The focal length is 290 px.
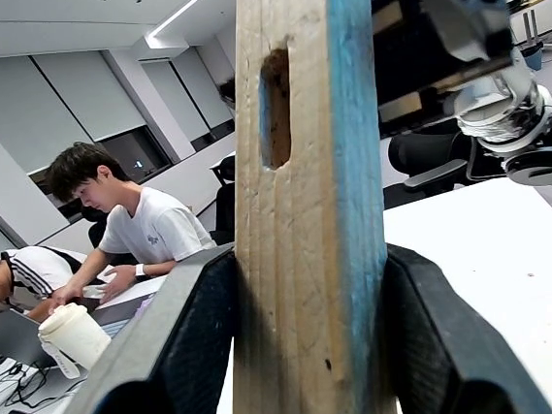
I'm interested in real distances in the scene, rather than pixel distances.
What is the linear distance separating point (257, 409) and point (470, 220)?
57.7cm

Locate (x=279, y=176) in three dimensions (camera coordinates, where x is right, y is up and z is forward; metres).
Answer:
(0.001, 0.008, 0.076)

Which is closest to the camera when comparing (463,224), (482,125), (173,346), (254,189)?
(173,346)

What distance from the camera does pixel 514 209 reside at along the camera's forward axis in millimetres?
486

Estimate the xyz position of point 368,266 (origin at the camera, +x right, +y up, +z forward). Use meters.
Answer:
(0.022, -0.014, 0.068)

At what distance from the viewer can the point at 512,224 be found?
462mm

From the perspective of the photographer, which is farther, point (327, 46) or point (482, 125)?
point (482, 125)

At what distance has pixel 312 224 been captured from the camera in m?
0.07

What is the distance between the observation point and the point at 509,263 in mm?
400

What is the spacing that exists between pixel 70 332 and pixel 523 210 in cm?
87.9

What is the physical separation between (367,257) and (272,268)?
0.078 ft

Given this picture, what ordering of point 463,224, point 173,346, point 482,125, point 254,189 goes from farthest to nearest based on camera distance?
point 463,224
point 482,125
point 254,189
point 173,346

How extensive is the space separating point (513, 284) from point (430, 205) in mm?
278

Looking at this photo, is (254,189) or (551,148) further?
(551,148)

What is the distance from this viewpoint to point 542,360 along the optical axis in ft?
0.91

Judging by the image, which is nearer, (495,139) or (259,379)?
(259,379)

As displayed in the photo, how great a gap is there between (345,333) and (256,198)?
0.04 metres

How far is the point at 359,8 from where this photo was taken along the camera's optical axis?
3.38 inches

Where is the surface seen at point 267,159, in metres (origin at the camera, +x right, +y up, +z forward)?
(-0.002, 0.013, 0.082)

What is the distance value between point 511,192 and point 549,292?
0.26 meters

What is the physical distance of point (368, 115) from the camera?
0.08m

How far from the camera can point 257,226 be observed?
79 millimetres

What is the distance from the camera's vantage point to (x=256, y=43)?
8.6 cm
